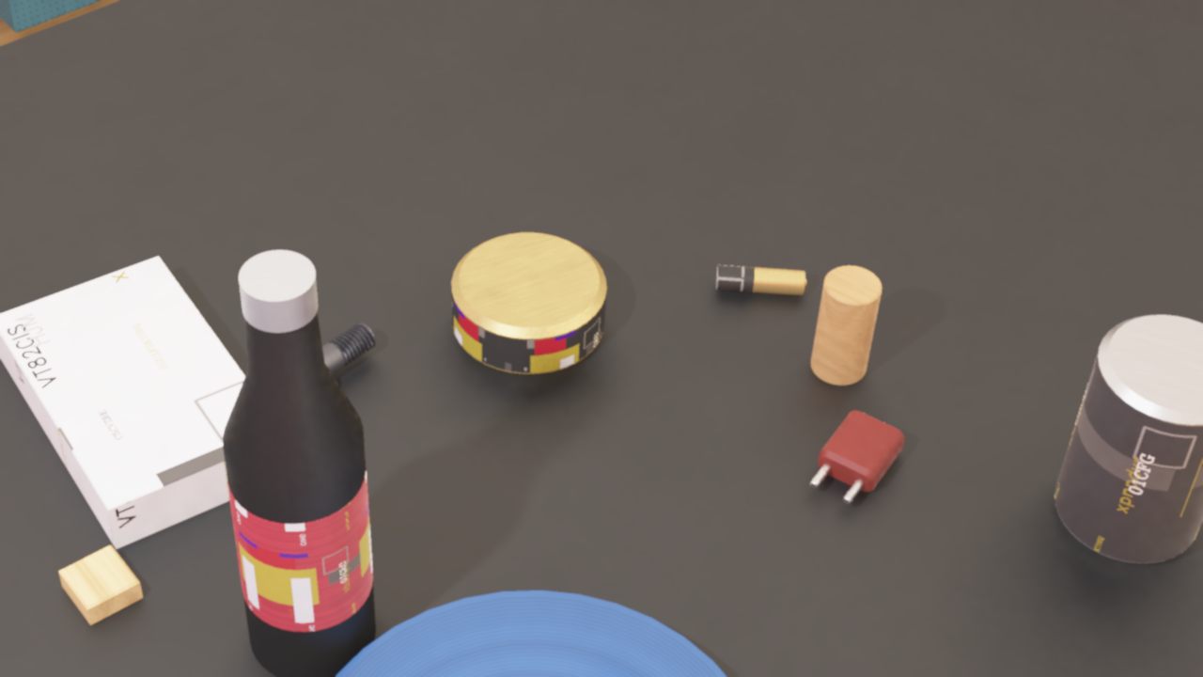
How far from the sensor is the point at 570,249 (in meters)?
1.077

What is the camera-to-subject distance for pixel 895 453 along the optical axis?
1.010 m

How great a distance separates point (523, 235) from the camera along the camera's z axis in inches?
42.68

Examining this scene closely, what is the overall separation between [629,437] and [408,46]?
370 millimetres

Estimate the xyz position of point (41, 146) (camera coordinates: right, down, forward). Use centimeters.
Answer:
(-34.0, -11.7, 117.7)

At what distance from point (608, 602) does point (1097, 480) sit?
248 millimetres

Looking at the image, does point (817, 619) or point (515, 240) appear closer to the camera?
point (817, 619)

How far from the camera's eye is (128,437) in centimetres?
96.8

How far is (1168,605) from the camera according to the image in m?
0.960

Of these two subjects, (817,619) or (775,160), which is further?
(775,160)

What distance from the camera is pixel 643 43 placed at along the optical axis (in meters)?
1.279

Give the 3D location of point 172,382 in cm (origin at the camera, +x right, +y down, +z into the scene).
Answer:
(-22.1, 2.3, 99.7)

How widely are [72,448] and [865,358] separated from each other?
41.8 centimetres

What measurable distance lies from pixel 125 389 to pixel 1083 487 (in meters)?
0.487

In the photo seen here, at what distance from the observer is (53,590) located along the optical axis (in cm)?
93.7

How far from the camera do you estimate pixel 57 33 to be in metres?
1.260

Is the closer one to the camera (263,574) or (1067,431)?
(263,574)
